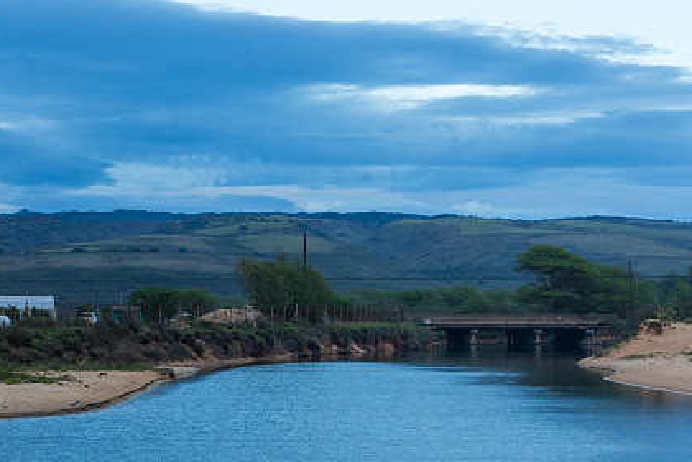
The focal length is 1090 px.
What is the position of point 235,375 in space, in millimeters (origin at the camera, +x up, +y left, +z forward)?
(-6222, 4736, 46730)

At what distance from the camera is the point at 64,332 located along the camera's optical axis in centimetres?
4463

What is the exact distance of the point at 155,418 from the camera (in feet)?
84.8

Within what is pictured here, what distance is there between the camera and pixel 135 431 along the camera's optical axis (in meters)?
22.7

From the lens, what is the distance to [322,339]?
7403cm

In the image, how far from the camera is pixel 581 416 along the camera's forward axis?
27.9 m

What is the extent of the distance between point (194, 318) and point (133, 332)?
19986 millimetres

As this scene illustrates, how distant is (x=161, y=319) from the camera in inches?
2701

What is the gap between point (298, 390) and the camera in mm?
38139

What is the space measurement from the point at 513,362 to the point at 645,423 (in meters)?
36.4

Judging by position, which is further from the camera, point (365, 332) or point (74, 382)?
point (365, 332)

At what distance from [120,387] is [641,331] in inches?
1413

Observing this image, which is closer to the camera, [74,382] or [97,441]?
[97,441]

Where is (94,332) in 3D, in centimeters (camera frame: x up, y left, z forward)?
(-446, 1096, 4695)

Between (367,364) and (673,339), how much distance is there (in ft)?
52.0

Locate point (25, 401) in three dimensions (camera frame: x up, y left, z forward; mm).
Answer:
(-4335, 8105, 27071)

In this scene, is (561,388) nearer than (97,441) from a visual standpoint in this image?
No

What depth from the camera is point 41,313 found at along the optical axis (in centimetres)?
5693

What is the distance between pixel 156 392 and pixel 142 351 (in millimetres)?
14930

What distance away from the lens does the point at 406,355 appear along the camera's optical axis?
72152 millimetres

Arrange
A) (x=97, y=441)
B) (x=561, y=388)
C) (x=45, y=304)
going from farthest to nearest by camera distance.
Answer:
(x=45, y=304) → (x=561, y=388) → (x=97, y=441)

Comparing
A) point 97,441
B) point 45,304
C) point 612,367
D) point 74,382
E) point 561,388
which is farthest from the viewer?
point 45,304

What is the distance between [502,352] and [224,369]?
33.6 meters
